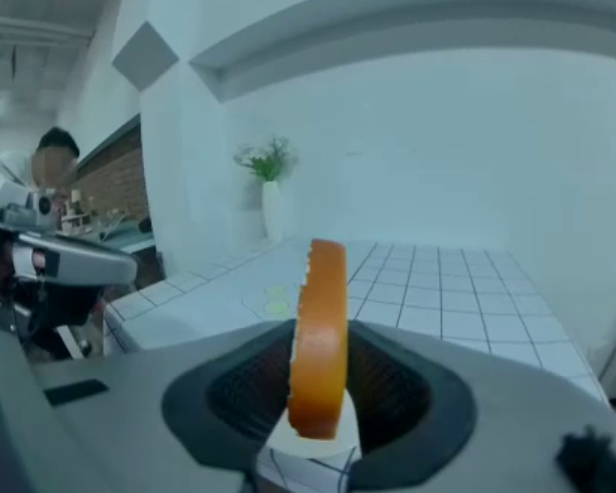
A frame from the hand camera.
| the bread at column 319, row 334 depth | 10.4 centimetres |
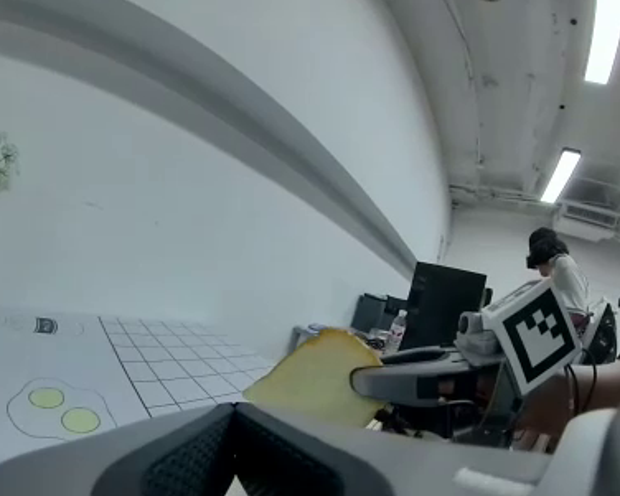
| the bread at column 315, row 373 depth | 23.5 centimetres |
